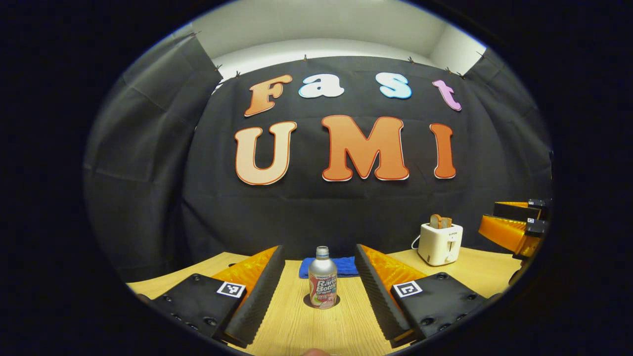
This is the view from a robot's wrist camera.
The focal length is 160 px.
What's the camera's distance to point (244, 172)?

24.8 in.

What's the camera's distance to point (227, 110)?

29.2 in.

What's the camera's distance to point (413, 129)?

22.9 in.

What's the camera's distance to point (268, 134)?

26.2 in.

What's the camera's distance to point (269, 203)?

23.7 in.

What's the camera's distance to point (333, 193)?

23.1 in.

